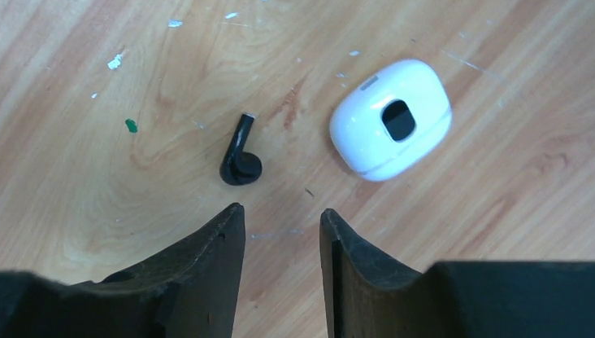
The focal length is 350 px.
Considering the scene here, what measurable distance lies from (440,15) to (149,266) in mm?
154

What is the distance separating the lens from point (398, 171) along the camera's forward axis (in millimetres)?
162

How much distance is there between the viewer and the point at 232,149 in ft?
0.496

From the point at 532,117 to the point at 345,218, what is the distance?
0.399ft

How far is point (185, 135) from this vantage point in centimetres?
14.9

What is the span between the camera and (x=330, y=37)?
148 mm

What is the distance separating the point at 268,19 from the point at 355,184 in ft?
0.302

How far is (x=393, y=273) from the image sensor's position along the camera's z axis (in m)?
0.078

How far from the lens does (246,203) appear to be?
172 mm

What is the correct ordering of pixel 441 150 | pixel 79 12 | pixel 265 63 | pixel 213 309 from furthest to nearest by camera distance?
pixel 441 150 > pixel 265 63 > pixel 79 12 > pixel 213 309

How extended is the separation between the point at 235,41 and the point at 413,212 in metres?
0.138

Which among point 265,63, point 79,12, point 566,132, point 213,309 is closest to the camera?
point 213,309

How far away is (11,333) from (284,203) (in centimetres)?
14.6

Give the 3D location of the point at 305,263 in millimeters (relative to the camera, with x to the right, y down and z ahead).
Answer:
(4, 54, 200)

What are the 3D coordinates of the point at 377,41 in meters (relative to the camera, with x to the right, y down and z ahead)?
(0.035, -0.056, 0.154)

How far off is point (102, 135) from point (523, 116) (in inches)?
8.45

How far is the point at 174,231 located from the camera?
16.8 cm

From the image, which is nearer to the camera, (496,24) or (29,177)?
(29,177)

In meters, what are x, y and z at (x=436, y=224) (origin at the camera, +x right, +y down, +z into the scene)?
(0.086, 0.034, 0.215)

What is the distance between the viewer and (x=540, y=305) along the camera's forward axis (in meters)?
0.031

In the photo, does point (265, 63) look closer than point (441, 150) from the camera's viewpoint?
Yes

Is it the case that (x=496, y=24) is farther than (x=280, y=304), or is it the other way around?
(x=280, y=304)

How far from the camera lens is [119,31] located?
0.126 meters
